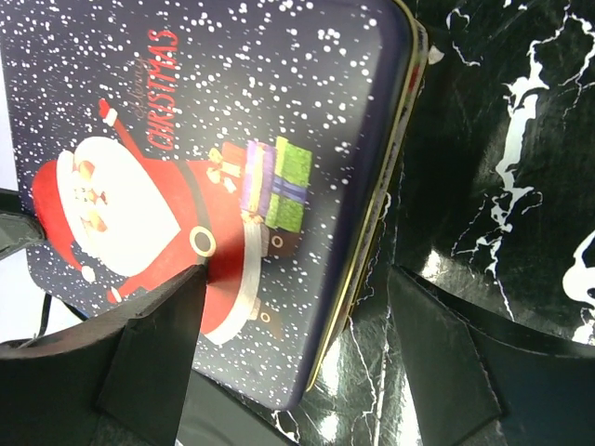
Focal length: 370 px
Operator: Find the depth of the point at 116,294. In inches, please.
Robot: 7.1 inches
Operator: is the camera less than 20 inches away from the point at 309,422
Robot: Yes
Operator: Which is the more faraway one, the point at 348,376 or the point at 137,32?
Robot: The point at 348,376
